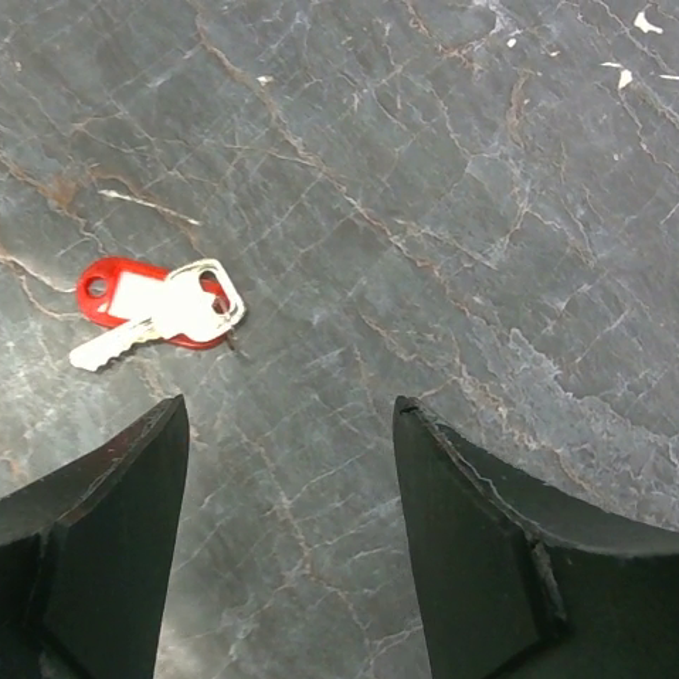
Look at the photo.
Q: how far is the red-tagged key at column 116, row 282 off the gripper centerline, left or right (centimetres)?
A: left 5.3 cm
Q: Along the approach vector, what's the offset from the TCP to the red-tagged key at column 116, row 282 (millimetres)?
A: 51 mm
